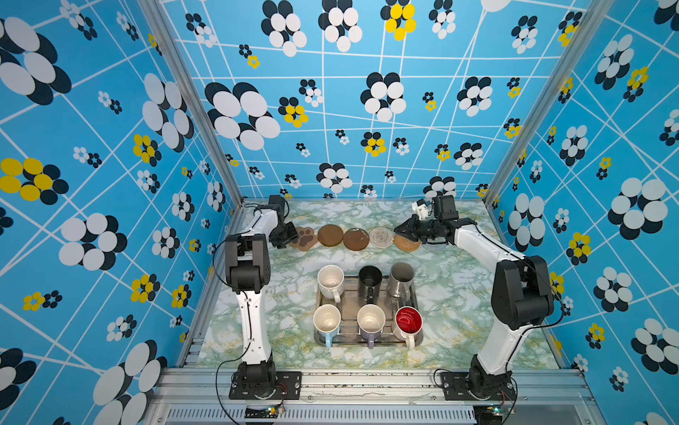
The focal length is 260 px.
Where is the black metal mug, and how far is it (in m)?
(369, 279), 0.940 m
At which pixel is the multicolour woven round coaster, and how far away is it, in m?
(380, 237), 1.084 m
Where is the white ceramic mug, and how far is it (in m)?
(331, 277), 0.939 m
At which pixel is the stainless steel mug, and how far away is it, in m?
(401, 273), 0.880 m
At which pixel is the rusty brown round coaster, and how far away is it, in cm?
(354, 239), 108.5 cm
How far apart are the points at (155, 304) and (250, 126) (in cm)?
66.8
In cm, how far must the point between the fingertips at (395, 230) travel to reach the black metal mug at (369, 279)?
19.8
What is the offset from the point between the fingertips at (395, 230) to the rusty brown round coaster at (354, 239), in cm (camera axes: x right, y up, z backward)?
-14.0, -4.0, -15.7
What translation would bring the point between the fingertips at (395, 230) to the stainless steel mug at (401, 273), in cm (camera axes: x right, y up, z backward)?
1.2, -14.4, 4.8
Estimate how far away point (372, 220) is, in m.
1.157
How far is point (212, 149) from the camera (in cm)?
101.6
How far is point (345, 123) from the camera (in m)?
0.981
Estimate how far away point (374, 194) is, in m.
1.271
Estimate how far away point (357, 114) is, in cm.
95.1
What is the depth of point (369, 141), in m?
1.039
